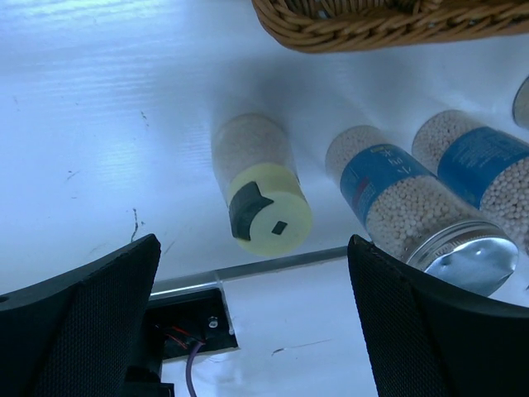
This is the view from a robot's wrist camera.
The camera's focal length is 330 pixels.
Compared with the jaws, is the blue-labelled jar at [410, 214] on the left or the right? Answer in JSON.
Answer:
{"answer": "right"}
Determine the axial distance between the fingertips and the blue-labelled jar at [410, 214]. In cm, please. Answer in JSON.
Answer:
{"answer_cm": 3.0}
